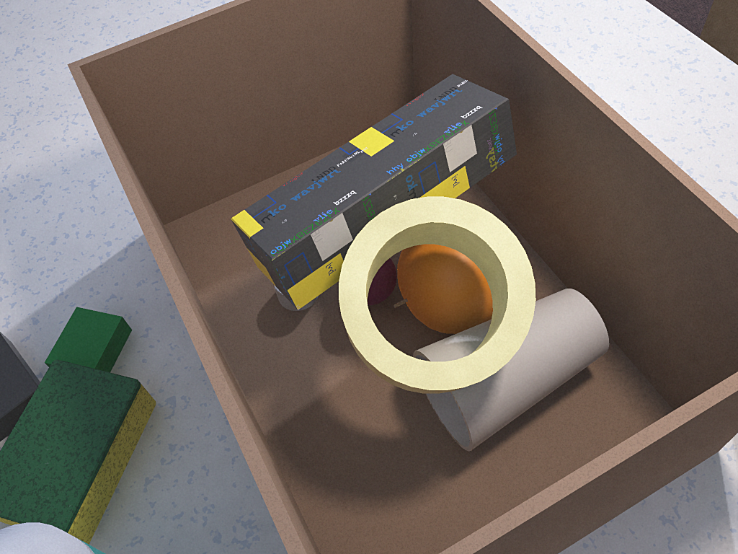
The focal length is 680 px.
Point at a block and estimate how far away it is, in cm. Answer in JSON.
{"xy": [91, 340], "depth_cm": 50.2}
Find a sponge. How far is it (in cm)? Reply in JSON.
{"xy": [71, 448], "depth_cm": 43.8}
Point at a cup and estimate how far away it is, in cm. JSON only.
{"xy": [527, 375], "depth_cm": 41.6}
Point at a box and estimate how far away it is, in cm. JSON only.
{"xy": [374, 180], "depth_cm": 38.9}
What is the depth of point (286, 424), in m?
0.473
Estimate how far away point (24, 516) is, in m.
0.416
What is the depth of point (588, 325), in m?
0.431
